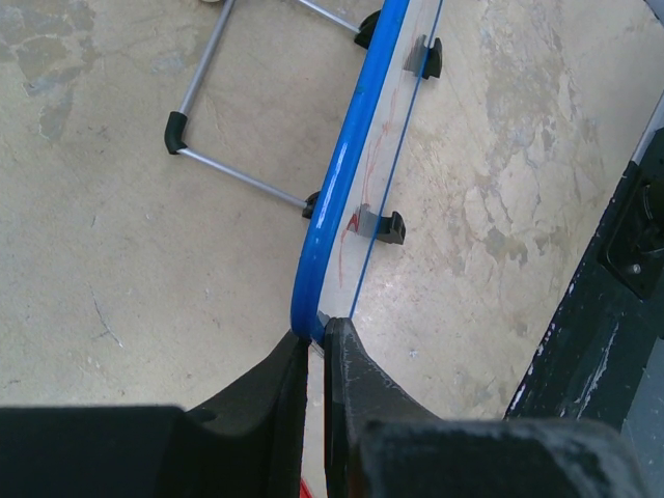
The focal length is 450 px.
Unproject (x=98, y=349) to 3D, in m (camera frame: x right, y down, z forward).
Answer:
(-0.131, 0.056, 0.254)

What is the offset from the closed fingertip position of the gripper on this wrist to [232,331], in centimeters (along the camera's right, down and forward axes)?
(-6.0, 2.6, 13.4)

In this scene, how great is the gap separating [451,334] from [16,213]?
29.5 cm

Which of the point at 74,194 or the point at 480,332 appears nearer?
the point at 74,194

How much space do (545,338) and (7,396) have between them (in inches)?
14.89

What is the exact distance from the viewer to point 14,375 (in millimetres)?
238

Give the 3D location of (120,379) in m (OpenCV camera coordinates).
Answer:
(-0.120, 0.074, 0.255)

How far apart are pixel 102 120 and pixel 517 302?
335mm

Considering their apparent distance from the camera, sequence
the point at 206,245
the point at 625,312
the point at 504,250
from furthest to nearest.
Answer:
the point at 625,312 → the point at 504,250 → the point at 206,245

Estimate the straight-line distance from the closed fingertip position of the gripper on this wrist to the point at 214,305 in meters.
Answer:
0.150

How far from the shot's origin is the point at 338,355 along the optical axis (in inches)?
4.17

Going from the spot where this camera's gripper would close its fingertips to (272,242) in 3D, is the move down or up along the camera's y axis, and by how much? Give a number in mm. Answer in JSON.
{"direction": "up", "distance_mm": 30}

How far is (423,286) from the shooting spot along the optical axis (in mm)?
338

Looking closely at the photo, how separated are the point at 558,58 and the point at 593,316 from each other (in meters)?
0.259

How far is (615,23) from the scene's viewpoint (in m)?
0.486

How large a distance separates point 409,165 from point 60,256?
246 millimetres

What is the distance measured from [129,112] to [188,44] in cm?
6.4

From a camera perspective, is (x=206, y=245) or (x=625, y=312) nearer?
(x=206, y=245)

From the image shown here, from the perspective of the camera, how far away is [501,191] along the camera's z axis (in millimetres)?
383

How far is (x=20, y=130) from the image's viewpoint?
0.258 metres

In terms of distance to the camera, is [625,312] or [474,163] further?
[625,312]

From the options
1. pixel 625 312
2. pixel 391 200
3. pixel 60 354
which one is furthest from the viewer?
pixel 625 312

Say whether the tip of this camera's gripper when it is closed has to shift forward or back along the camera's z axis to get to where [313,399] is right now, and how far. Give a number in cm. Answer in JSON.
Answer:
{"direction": "back", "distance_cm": 4.1}

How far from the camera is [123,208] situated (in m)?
0.271

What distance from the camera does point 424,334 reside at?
0.332m

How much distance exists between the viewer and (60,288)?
25.2 centimetres

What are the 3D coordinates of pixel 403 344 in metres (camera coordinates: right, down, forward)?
(0.052, 0.070, 0.324)
